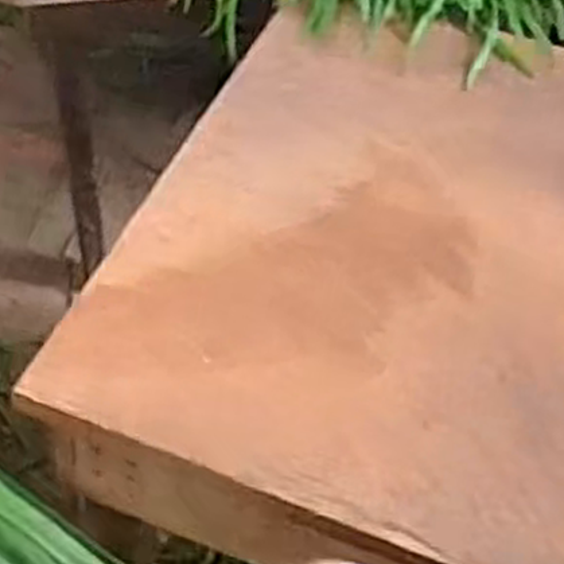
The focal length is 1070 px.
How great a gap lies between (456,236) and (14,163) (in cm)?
79.1

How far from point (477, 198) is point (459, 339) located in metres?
0.115

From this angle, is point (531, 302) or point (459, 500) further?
point (531, 302)

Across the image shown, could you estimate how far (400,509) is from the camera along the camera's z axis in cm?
54.1

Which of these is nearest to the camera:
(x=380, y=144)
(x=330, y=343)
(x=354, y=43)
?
(x=330, y=343)

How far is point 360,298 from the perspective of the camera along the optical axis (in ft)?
2.109

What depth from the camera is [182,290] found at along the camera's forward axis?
620 millimetres

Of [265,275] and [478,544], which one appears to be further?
[265,275]

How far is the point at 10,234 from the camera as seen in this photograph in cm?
124.7

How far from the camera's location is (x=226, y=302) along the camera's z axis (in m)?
0.620

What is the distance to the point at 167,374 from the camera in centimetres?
57.8

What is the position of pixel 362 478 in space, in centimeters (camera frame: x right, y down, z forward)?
(4.1, 10.0, 55.4)

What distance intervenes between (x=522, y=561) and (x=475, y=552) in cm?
2.3

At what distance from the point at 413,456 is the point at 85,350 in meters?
0.184

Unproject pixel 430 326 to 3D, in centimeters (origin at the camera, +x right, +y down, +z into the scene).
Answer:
(8.5, 2.6, 63.4)

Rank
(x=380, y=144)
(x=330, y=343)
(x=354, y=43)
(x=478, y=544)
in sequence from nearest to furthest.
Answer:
(x=478, y=544) < (x=330, y=343) < (x=380, y=144) < (x=354, y=43)

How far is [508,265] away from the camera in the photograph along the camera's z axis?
2.191 ft

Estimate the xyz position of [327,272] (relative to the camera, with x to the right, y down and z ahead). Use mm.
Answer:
(27, -6, 650)

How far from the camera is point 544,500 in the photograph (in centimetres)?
55.9

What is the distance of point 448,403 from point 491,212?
15.1cm

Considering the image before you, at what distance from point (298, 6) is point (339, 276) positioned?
11.43 inches

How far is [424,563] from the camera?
0.535 m
